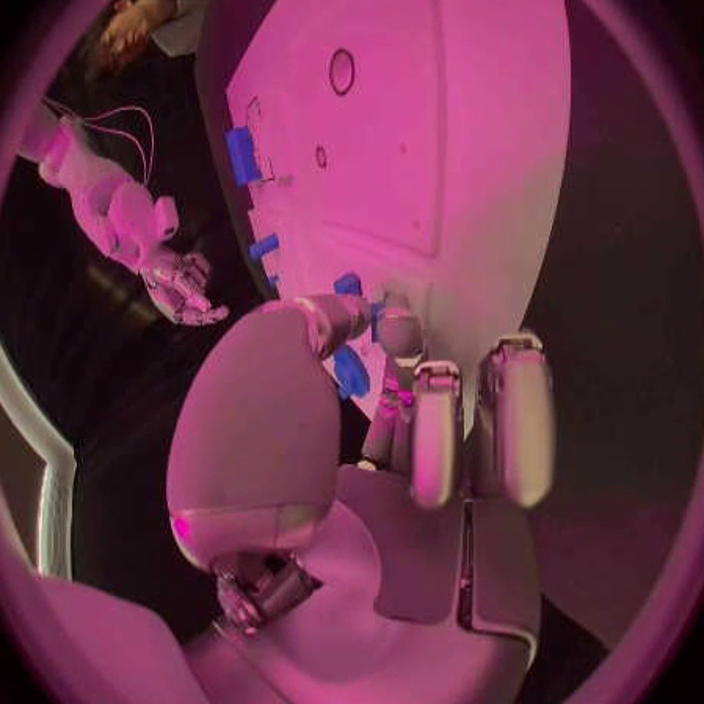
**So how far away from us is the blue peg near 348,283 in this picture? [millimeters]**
161 mm

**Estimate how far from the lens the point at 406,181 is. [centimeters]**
10 cm

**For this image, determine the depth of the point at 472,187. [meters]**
0.08 m

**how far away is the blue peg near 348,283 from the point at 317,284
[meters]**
0.08 m

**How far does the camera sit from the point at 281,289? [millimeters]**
342 mm

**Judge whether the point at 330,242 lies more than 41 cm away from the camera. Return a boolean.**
False

